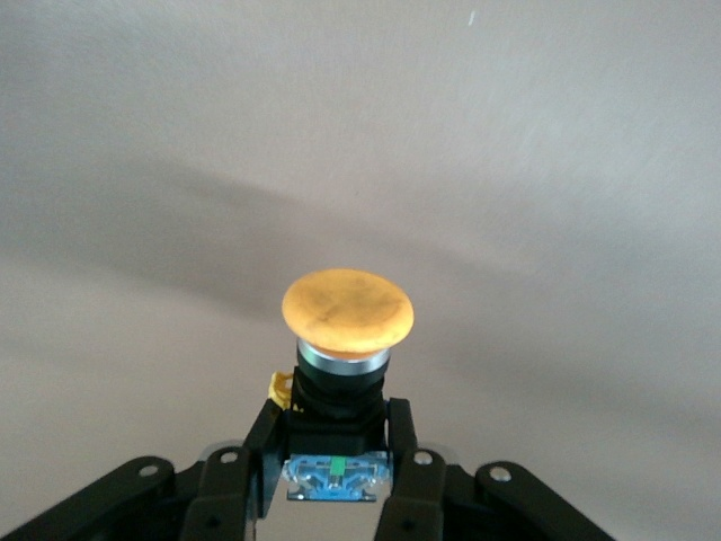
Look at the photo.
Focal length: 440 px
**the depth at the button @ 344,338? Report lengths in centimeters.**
11.7 centimeters

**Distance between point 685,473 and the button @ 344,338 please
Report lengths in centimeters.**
38.9 centimeters

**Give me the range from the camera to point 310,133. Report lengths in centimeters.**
24.1 centimeters

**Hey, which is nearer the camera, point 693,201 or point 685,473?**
point 693,201

